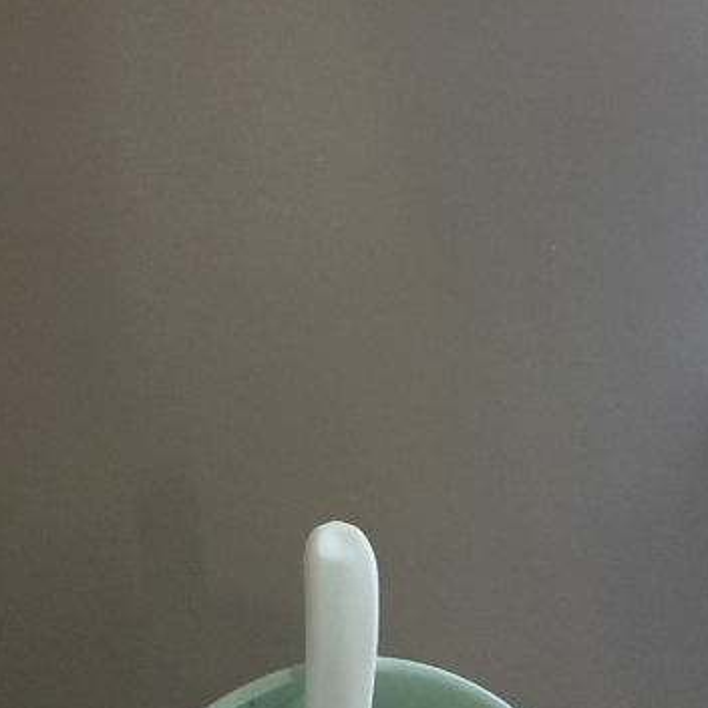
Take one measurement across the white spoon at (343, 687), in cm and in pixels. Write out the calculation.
Physical size ≈ 1.6 cm
Edges: (307, 685), (373, 689)
Apparent size = √((373 − 307)² + (689 − 685)²) = 66 px
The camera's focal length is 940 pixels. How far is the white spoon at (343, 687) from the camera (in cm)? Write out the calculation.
Distance from the camera = focal length × physical size / apparent size = 940 × 1.6 / 66 = 22.8 cm
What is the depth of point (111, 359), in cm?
27.9
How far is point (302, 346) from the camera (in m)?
0.301
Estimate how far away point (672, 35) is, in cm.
41.4
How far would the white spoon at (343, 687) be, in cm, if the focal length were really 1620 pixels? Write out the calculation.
Distance from the camera = focal length × physical size / apparent size = 1620 × 1.6 / 66 = 39.3 cm
